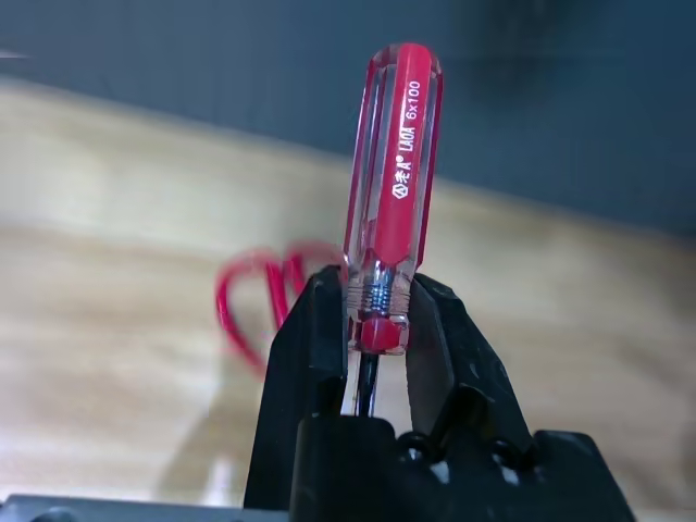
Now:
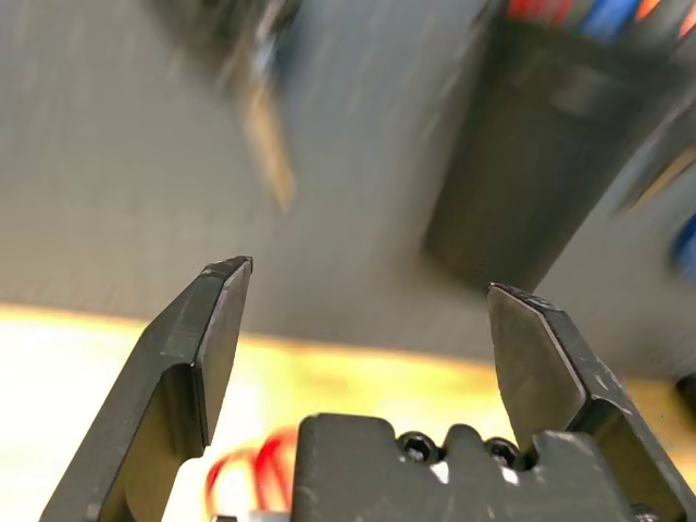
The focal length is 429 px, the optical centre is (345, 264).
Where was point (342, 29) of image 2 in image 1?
out of view
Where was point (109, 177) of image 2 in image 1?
out of view
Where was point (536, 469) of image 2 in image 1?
on the gripper
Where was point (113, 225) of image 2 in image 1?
out of view
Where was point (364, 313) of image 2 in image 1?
hidden
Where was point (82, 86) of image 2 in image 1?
out of view
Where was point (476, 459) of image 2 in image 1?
on the gripper
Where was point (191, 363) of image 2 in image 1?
on the gripper
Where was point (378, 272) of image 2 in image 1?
hidden
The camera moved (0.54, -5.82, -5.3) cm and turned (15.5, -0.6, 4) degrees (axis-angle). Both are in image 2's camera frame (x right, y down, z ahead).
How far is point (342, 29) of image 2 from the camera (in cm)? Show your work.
Same point in image 1: out of view, so can't triangulate
Depth by eye ~ 21.4 cm
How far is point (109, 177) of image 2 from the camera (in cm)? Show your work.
Same point in image 1: out of view, so can't triangulate
Depth by eye ~ 26.4 cm
